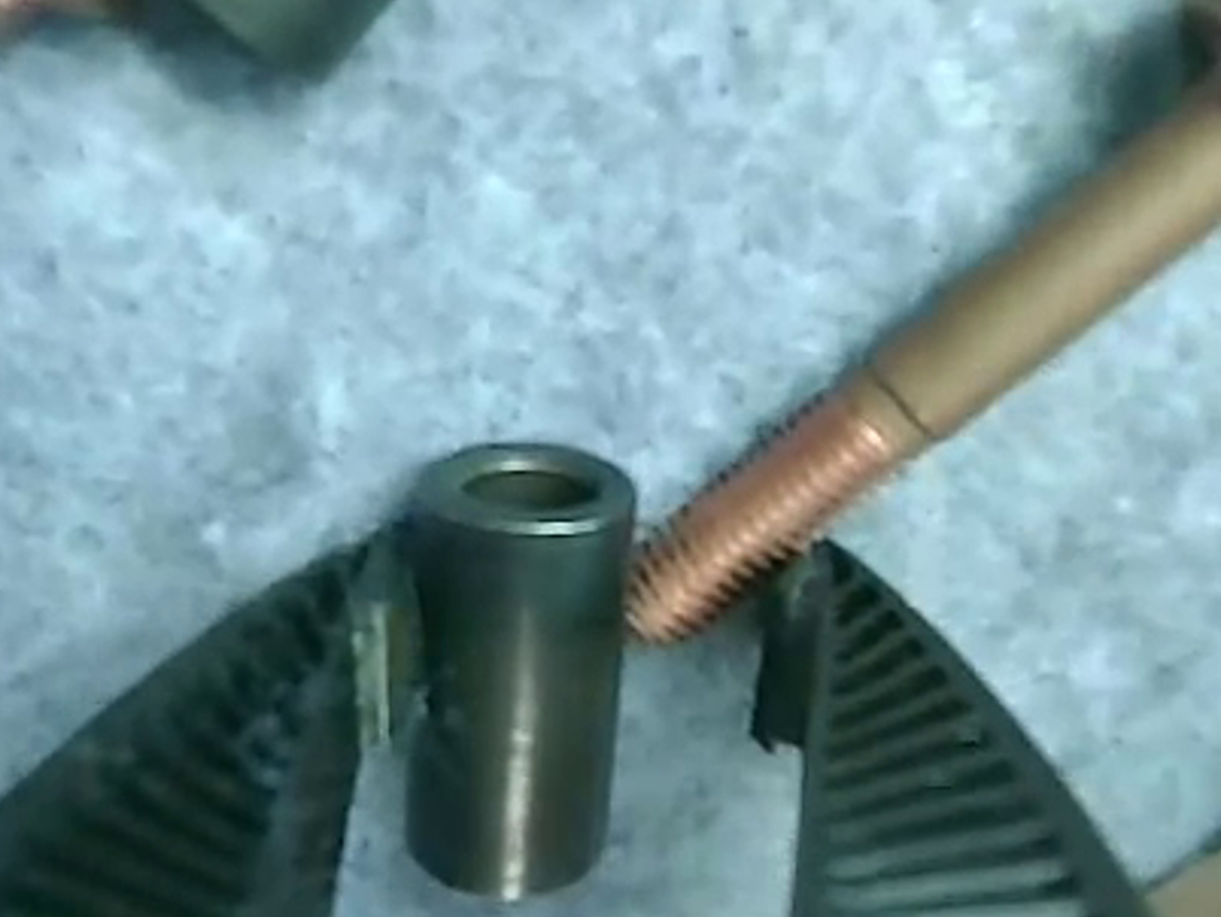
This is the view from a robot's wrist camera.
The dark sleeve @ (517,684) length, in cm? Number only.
3.7

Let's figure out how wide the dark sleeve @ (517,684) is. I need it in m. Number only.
0.016

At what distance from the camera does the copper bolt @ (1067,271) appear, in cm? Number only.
10.9

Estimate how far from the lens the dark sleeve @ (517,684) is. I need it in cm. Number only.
10.7

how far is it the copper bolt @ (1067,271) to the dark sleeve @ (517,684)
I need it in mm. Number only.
54

